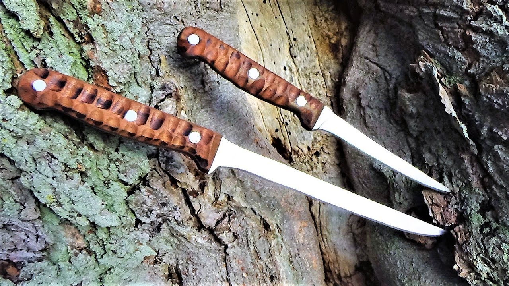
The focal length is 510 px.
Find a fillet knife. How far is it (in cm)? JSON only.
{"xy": [192, 142], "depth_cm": 30.5}
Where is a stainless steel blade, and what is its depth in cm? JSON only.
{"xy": [317, 188], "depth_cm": 32.5}
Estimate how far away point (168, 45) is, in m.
0.336
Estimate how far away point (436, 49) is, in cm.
34.1
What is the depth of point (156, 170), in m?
0.331
